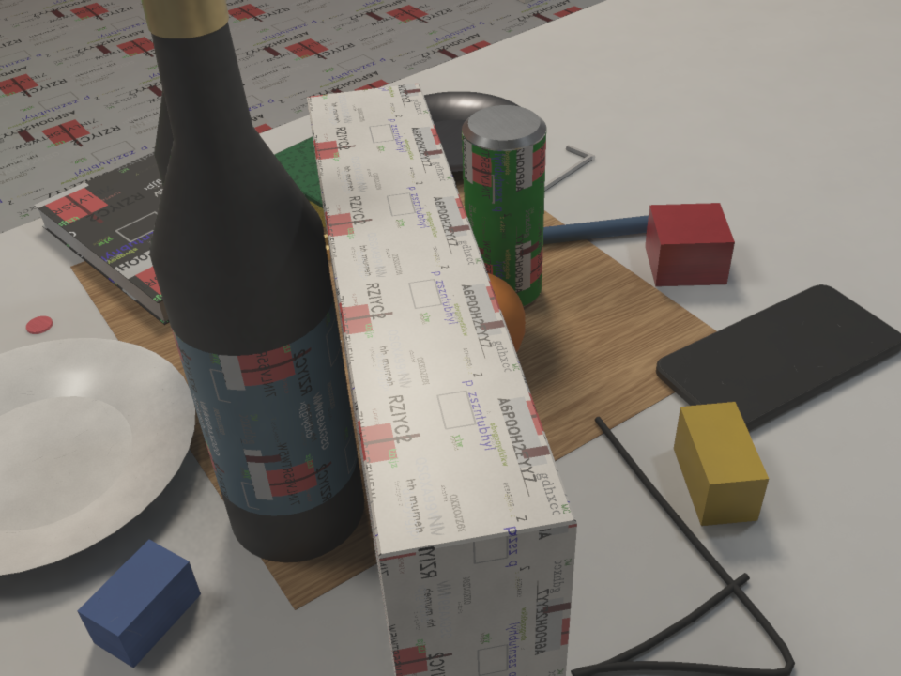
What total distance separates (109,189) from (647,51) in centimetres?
54.3

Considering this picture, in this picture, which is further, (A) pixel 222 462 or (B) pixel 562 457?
(B) pixel 562 457

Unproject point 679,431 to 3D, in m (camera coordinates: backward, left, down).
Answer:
(-0.553, -0.132, 0.054)

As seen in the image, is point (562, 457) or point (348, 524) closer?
point (348, 524)

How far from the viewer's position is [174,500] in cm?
55.4

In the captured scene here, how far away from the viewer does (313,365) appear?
441 millimetres

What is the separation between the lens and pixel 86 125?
236.8cm

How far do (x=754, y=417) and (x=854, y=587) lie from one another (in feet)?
0.383

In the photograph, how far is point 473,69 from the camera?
3.149 feet

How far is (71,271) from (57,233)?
50mm

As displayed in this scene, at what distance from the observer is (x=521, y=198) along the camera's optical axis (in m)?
0.607

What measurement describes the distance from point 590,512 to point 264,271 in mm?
243

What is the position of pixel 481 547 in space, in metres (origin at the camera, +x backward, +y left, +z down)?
(-0.267, -0.009, 0.058)

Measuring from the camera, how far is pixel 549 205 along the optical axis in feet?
2.525

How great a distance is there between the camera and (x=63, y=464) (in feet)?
1.877

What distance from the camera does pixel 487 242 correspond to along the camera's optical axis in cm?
63.0

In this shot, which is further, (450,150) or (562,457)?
(450,150)
